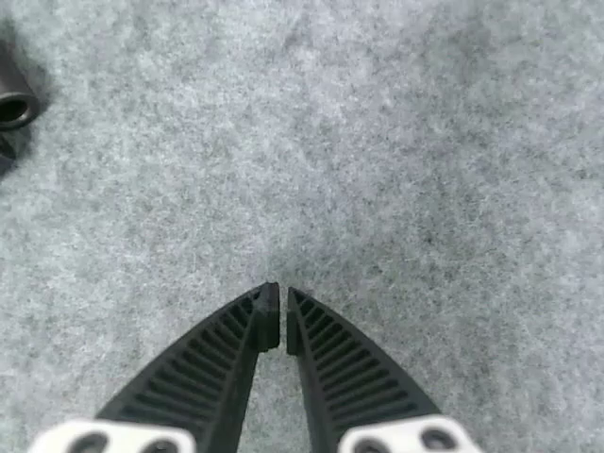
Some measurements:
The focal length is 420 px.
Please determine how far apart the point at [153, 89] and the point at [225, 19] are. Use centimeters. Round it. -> ~3 cm
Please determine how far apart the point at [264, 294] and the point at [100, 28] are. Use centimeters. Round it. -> ~11 cm
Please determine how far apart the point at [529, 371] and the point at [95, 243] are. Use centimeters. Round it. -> ~15 cm
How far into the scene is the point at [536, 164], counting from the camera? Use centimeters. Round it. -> ~15 cm
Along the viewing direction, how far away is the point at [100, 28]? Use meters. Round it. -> ~0.15 m
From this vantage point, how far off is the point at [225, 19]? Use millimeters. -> ~149 mm
